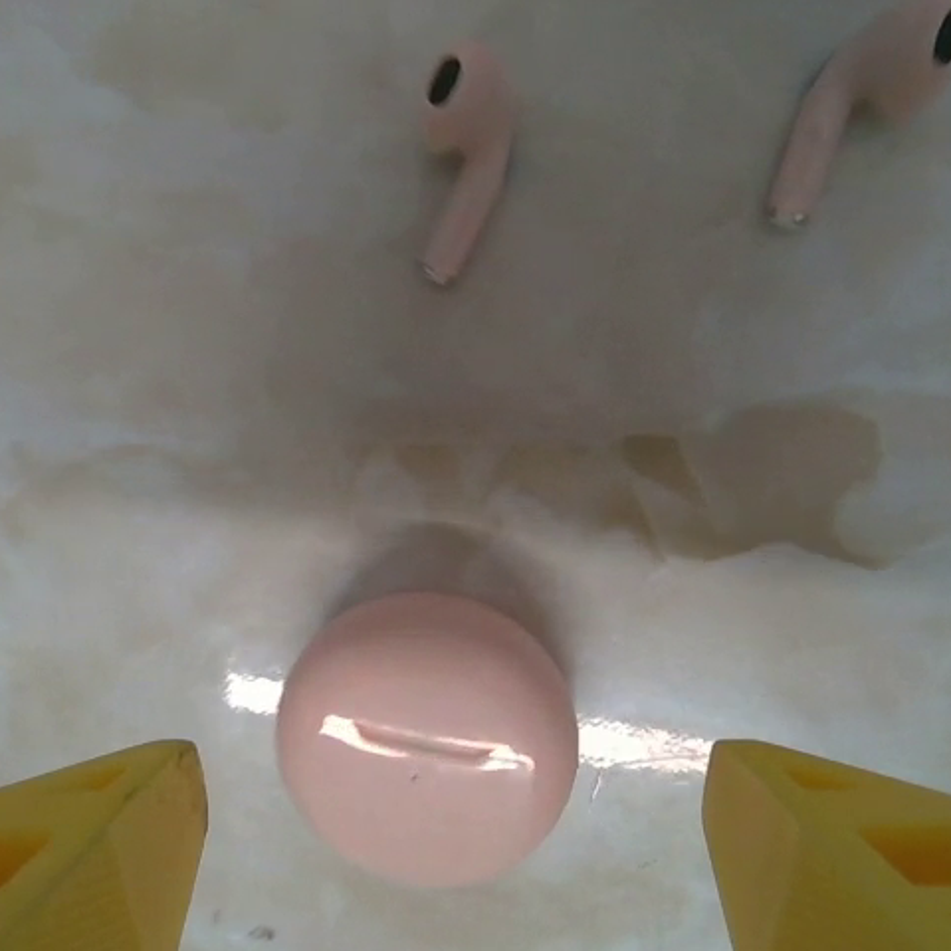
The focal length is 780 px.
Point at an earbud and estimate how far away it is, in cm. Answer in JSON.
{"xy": [470, 107], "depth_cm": 10.5}
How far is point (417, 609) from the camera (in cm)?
12.2
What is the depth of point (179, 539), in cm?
13.7
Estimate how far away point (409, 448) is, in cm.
12.9
